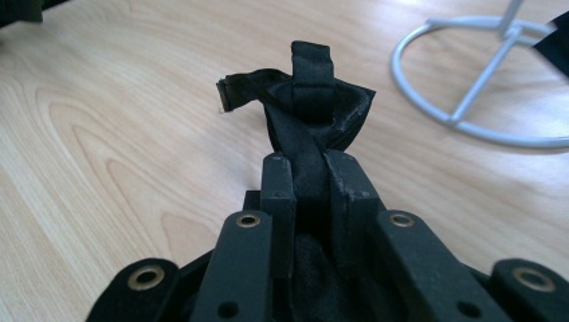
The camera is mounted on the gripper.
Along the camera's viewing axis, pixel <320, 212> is 9.0 centimetres out.
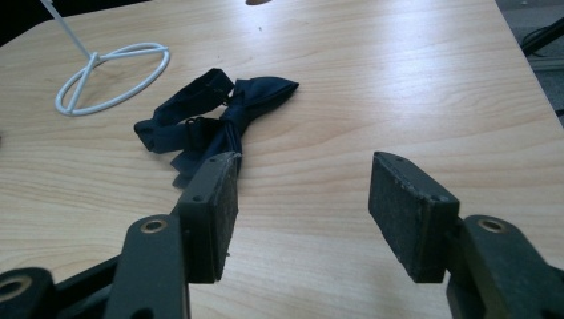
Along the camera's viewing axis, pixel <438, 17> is 25.4 centimetres out.
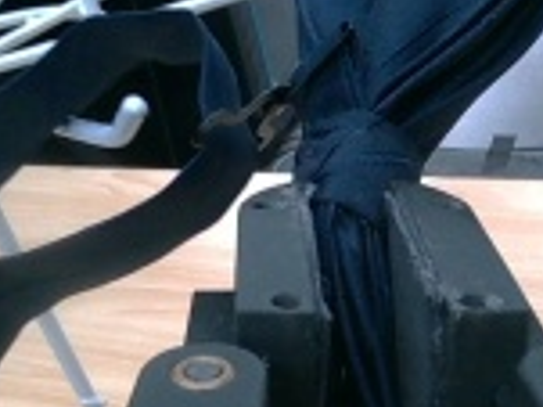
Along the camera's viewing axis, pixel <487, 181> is 44.9 centimetres out.
